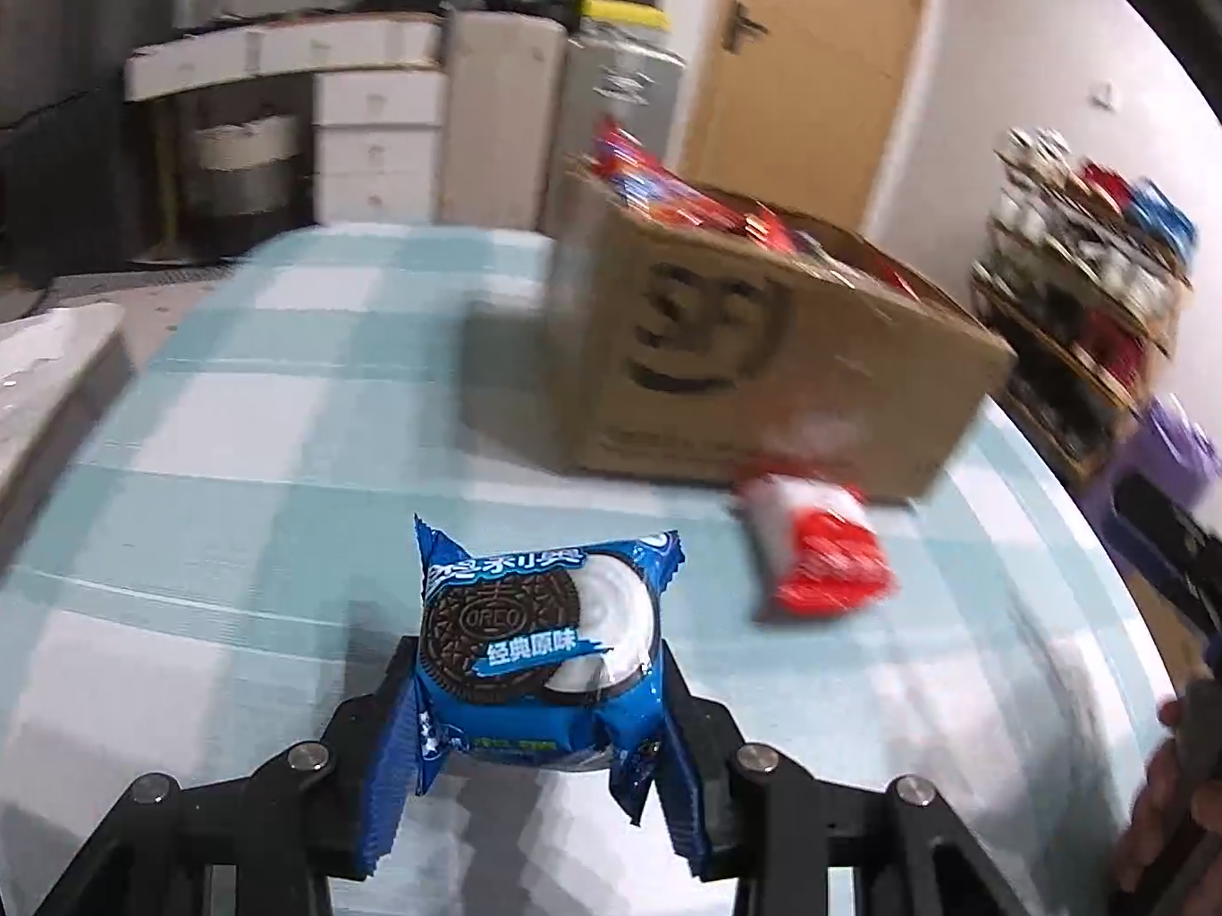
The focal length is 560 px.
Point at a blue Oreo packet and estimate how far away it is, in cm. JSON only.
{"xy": [516, 677], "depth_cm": 9.6}
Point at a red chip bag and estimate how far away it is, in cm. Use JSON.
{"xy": [819, 544], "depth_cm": 19.5}
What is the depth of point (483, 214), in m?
1.645
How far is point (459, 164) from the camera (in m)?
1.513
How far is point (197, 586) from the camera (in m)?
0.165
